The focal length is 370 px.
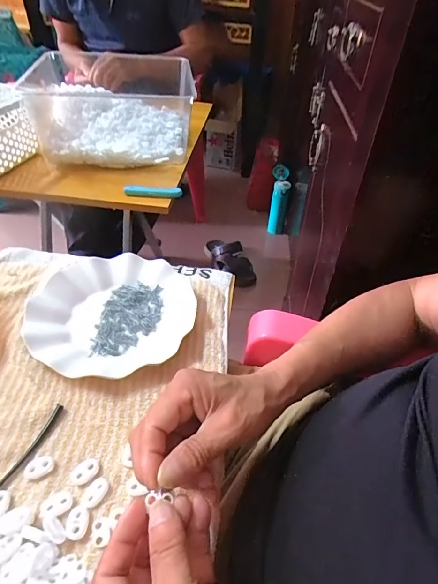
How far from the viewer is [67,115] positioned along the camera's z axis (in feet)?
2.579

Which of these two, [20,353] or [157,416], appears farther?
[20,353]

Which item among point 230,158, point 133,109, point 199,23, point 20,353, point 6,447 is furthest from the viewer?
point 230,158

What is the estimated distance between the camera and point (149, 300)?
1.519 ft

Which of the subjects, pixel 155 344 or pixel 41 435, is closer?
pixel 41 435

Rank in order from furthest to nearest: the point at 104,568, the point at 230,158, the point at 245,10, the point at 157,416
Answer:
the point at 230,158
the point at 245,10
the point at 157,416
the point at 104,568

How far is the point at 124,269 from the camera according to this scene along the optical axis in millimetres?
493

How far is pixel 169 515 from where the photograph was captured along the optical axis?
23.6 centimetres

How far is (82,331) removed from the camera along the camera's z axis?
1.397 ft

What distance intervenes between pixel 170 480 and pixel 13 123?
0.689m

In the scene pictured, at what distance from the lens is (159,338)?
1.374 ft

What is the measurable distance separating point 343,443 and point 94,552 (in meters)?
0.202

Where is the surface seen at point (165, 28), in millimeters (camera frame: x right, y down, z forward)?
(-166, -838, 1171)

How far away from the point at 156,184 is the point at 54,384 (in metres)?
0.484

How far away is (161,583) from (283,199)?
133.8 centimetres

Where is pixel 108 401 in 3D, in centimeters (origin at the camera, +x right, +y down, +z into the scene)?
(-10.7, 10.7, 36.7)

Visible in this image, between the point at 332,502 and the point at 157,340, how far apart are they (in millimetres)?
239

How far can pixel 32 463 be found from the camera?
1.059 feet

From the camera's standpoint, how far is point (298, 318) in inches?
18.30

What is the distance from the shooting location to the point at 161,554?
21.5 cm

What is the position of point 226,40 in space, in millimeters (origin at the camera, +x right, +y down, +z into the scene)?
(33, -976, 1412)

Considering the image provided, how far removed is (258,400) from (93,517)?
158 mm

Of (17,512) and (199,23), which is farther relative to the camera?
(199,23)
